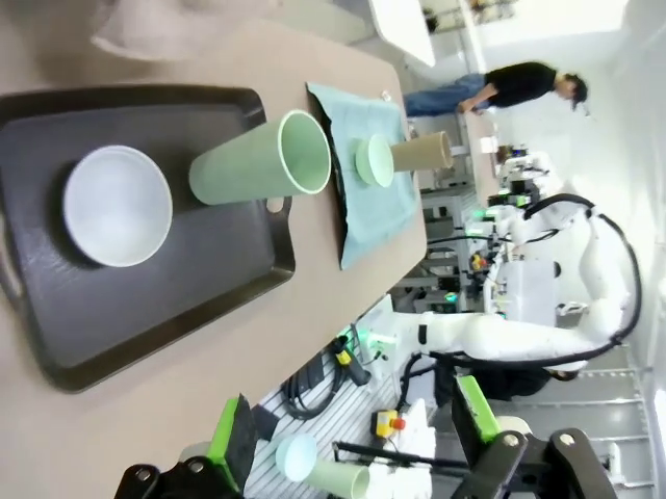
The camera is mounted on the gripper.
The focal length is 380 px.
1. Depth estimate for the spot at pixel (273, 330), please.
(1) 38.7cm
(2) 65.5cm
2
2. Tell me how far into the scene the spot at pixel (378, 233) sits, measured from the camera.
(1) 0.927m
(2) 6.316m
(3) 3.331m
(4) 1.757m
1
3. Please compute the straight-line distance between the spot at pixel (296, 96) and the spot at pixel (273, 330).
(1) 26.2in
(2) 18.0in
2
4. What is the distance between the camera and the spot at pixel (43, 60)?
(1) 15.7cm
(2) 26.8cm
2
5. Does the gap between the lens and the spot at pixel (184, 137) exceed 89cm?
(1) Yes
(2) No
2
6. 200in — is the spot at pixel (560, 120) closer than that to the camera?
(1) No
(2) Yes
2
